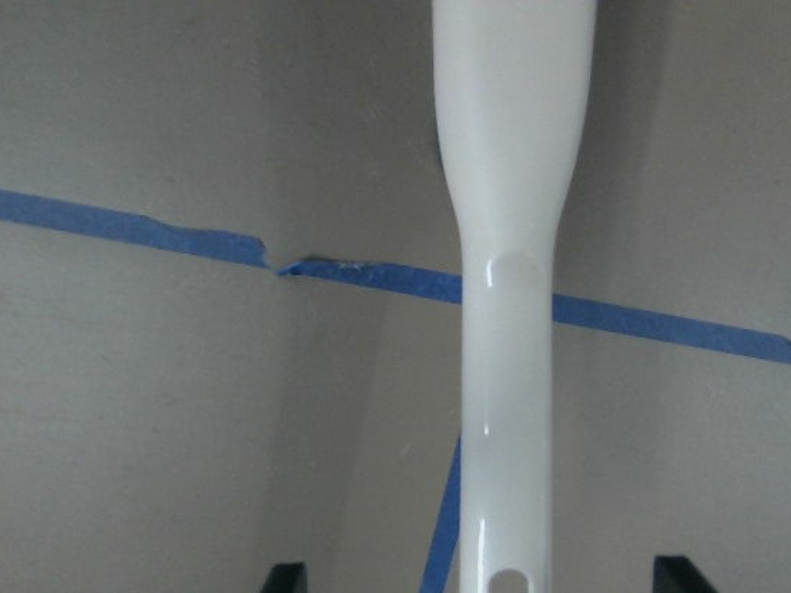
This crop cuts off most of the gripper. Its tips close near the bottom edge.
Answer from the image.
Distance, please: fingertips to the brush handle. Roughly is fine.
124mm
